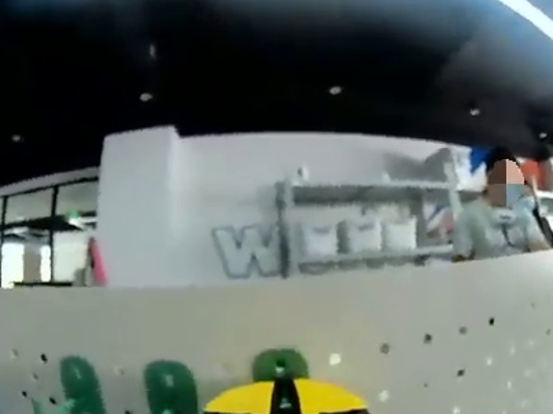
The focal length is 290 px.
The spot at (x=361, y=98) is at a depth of 244 centimeters.
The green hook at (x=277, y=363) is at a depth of 12 centimeters.
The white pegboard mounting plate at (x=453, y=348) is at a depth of 13 centimeters.
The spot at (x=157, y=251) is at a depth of 227 centimeters.
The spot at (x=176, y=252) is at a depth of 238 centimeters.
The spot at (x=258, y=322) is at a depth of 12 centimeters.
